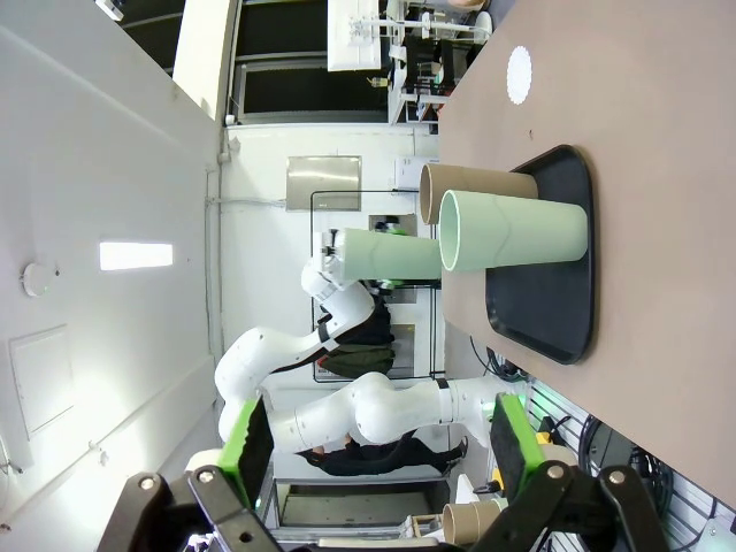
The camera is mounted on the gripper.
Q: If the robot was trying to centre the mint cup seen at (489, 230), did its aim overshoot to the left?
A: Yes.
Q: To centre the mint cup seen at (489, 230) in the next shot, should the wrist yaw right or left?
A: Right.
